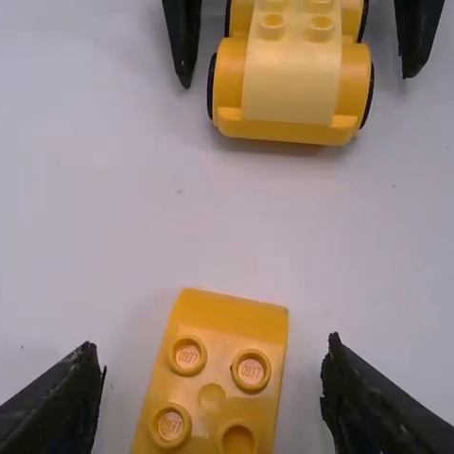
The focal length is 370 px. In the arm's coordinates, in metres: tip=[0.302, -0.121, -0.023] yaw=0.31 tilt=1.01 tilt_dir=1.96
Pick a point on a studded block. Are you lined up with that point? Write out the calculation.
Studded block: at (221, 377)
Where the gripper would land if lowered straight down: (208, 364)
Error right in the image ≈ 0.003 m
Error up in the image ≈ -0.003 m
Image right, in the arm's axes = (cos(yaw), sin(yaw)) = (cos(0.31), sin(0.31)) = (0.952, 0.305)
Image up, in the arm's axes = (-sin(yaw), cos(yaw)) = (-0.305, 0.952)
Move = error right × image right + error up × image up = 0.003 × (0.952, 0.305) + (-0.003) × (-0.305, 0.952) = (0.004, -0.002) m
Goal = tip + move = (0.302, -0.121) + (0.004, -0.002) = (0.306, -0.123) m
Distance to move = √(0.004² + (-0.002)²) = 0.004 m
Lined up (within 0.02 m)? 0.004 < 0.02, so yes
